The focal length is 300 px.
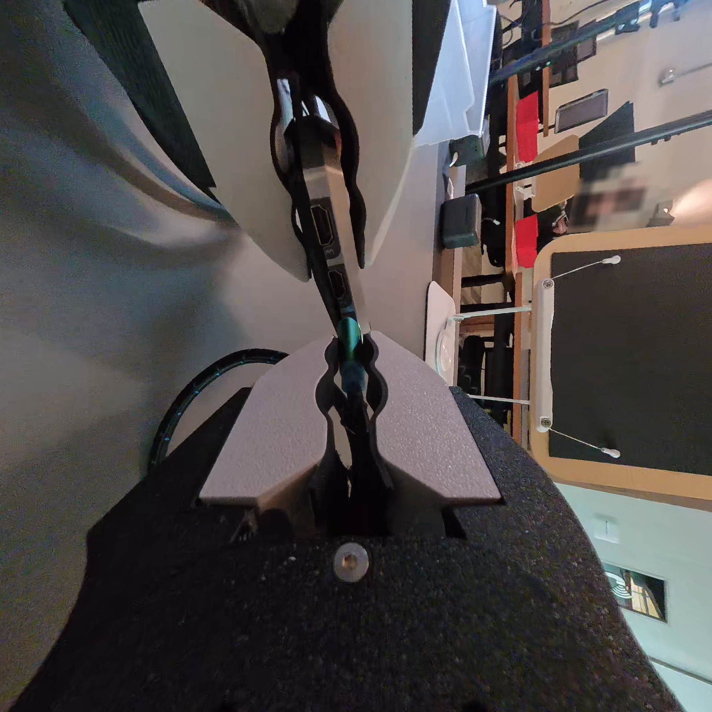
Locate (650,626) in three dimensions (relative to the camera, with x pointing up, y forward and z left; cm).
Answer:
(-297.5, 328.1, -324.0)

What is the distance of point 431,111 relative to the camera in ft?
0.912

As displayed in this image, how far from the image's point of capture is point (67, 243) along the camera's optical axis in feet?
0.385

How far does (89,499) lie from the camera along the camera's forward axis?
12.4 cm

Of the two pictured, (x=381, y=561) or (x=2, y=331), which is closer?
(x=381, y=561)

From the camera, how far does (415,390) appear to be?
0.094 meters

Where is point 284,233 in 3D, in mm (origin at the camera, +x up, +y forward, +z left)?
(48, 116, 28)

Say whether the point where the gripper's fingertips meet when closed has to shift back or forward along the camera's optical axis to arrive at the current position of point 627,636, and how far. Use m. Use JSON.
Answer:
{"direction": "back", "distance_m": 0.099}

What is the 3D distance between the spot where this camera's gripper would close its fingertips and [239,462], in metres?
0.085

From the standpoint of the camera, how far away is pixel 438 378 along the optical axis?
100 mm

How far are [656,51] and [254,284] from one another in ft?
20.819

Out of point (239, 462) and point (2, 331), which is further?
point (2, 331)

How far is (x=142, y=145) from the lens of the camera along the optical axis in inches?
5.45

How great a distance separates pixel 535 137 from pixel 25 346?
2.498 m

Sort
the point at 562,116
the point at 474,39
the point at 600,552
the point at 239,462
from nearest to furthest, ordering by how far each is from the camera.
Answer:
the point at 239,462 → the point at 474,39 → the point at 562,116 → the point at 600,552

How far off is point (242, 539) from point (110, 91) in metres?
0.185

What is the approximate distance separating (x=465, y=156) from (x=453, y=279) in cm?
22.3

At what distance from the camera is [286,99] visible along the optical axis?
0.168m

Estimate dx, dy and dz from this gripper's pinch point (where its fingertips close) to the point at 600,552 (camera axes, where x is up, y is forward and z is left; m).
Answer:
(-2.362, 3.430, -2.932)

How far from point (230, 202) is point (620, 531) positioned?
5.076 m

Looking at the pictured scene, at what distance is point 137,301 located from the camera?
0.138 meters

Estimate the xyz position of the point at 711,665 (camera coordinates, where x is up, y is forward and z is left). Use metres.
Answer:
(-3.136, 3.028, -3.603)

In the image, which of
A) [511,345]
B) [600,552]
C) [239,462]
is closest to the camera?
[239,462]

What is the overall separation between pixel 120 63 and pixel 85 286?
0.274ft

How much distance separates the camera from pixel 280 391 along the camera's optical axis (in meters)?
0.092

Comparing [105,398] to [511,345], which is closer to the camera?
[105,398]

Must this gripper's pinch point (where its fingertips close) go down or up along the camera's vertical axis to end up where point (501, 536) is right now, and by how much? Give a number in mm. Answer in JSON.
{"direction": "down", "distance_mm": 43}
